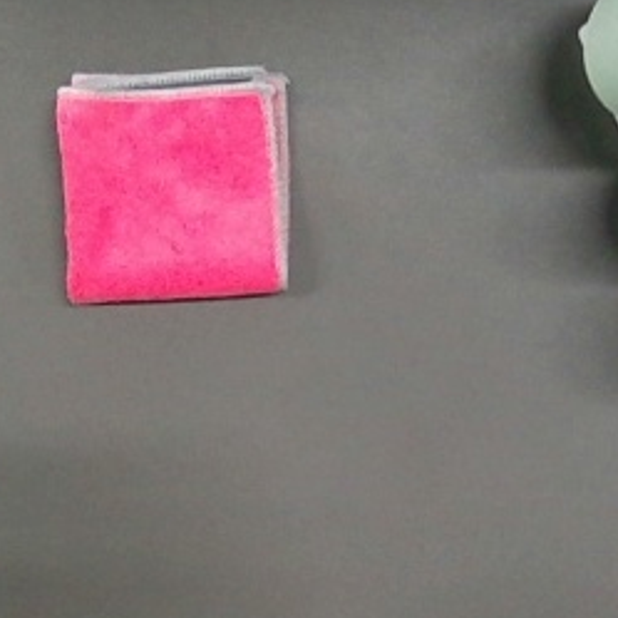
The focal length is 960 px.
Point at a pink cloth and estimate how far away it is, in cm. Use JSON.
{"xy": [177, 162], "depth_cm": 51.1}
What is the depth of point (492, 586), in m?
0.58
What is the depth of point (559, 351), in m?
0.55
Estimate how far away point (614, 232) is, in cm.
53.6
